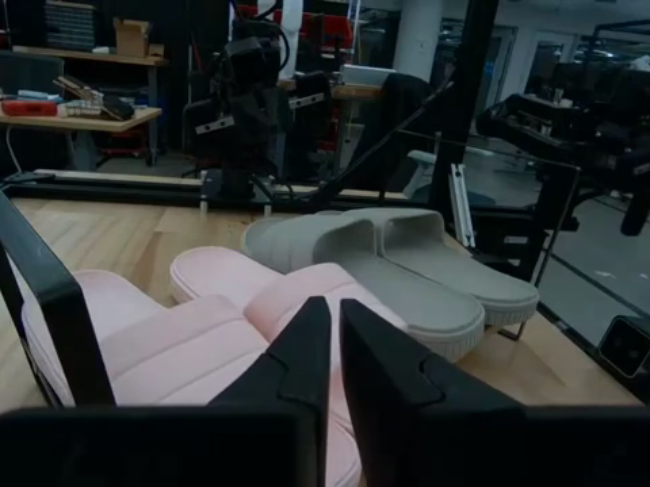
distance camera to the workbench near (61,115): 6.2 ft
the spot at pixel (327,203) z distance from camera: 2.6 ft
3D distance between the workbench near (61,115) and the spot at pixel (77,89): 0.6 ft
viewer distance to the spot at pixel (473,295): 1.3 ft
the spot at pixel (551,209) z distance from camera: 2.8 ft
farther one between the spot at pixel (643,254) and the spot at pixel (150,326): the spot at pixel (643,254)
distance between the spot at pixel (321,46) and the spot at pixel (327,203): 9.8 ft
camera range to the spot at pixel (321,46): 11.2 ft
